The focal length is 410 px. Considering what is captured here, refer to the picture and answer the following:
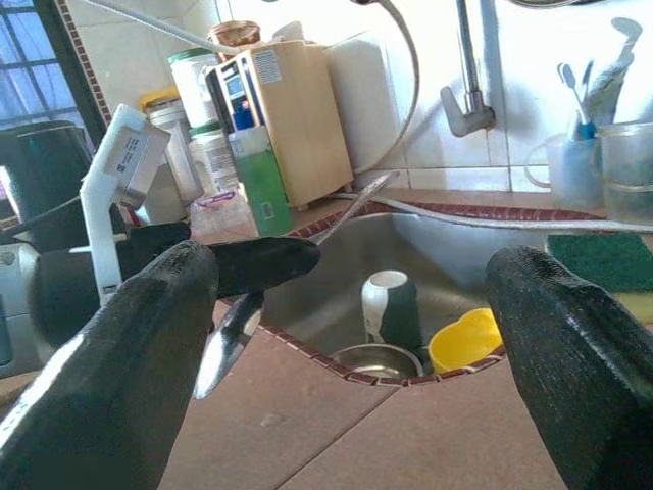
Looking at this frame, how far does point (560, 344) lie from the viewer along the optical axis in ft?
0.226

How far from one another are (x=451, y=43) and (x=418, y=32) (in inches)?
2.38

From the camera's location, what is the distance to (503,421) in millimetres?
223

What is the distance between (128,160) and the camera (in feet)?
0.609

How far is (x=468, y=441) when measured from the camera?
21.7 centimetres

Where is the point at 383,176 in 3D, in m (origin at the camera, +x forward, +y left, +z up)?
(0.779, -0.107, 0.116)

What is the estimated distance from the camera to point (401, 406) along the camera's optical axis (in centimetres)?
25.3

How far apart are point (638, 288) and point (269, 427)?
0.254 meters

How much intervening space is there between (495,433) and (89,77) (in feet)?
4.103

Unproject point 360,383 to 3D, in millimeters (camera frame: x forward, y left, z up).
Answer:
(282, -24, -100)

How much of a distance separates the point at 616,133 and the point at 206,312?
1.354 ft

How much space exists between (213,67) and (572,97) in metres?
0.615

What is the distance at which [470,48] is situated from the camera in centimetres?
53.2

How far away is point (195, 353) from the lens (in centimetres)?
8.6

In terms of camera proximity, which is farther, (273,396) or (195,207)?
(195,207)

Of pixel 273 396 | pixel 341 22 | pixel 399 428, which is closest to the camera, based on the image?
pixel 399 428

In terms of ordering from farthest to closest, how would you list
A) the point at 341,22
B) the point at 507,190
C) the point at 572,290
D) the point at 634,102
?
1. the point at 341,22
2. the point at 507,190
3. the point at 634,102
4. the point at 572,290

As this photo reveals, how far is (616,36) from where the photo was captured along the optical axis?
36.8 cm

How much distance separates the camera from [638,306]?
26.5 cm

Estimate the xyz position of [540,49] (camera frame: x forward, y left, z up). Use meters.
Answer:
(0.491, -0.256, 0.225)

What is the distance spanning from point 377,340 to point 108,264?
1.444 feet

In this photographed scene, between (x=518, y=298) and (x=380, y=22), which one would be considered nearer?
(x=518, y=298)

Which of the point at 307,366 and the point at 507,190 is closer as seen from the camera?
the point at 307,366
